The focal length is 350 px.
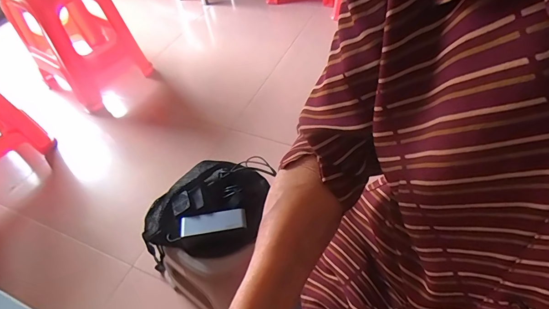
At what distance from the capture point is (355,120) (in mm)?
283

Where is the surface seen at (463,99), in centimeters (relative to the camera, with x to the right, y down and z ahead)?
(10.3, -3.0, 19.0)

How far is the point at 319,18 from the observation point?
1866mm

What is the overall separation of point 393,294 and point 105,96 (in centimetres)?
154.5

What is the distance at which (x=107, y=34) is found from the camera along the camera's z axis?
5.796 feet

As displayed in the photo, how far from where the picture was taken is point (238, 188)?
731 millimetres

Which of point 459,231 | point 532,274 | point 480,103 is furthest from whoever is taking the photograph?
point 459,231

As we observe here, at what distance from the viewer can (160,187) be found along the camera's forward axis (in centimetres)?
165.4

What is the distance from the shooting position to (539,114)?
162 mm

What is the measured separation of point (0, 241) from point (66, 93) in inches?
35.10

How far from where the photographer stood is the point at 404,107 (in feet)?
0.779

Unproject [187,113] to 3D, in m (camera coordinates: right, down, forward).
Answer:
(-0.468, -0.222, 1.894)

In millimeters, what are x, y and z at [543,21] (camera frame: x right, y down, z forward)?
(113, -56, 147)

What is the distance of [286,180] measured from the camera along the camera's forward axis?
11.82 inches

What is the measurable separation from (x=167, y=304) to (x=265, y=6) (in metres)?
1.950

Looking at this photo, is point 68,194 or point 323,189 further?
point 68,194

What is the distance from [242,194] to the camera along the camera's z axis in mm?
728

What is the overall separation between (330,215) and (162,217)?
1.717 ft

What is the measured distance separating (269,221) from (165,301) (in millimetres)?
1016

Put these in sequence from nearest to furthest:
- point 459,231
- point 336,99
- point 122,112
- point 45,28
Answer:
point 459,231 < point 336,99 < point 45,28 < point 122,112

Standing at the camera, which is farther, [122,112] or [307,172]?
[122,112]

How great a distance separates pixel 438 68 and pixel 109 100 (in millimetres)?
1625

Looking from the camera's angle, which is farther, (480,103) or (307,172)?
(307,172)
